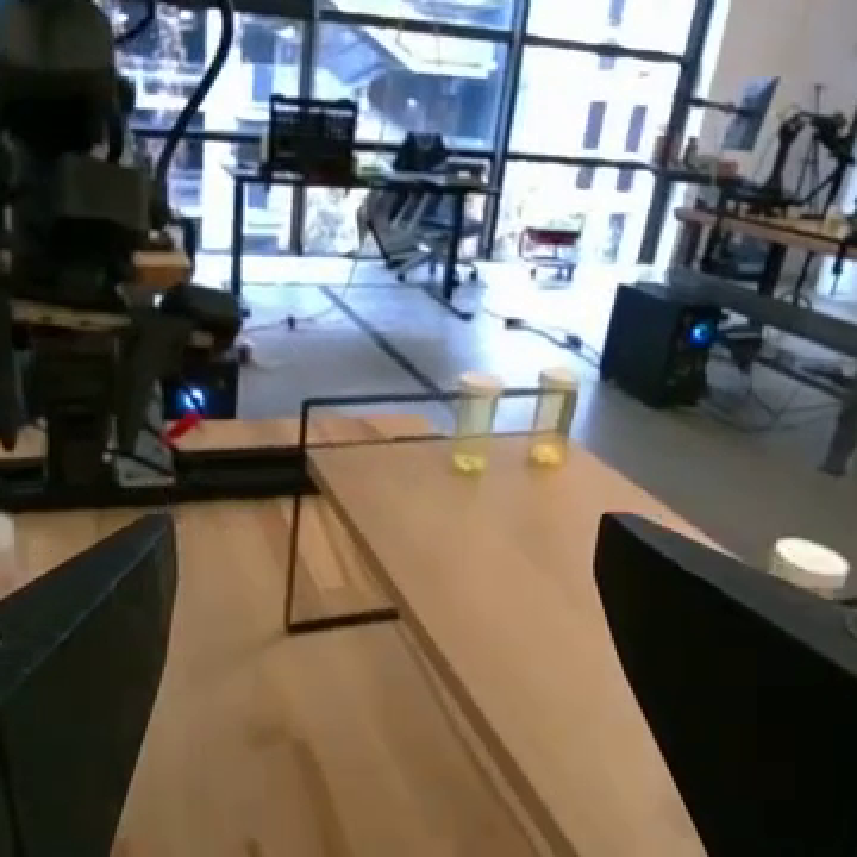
which way in the cam pic up or down so the jaws face the white cap @ column 810, row 567 In this camera frame, the fingers aim at the white cap @ column 810, row 567 once they move down.
depth of the white cap @ column 810, row 567
[inches] The white cap @ column 810, row 567 lies at roughly 11.6in from the camera.
Compute the lateral displacement of the white cap @ column 810, row 567 from the center of the fingertips. [inches] The lateral offset of the white cap @ column 810, row 567 from the gripper fingertips is 6.8in right.
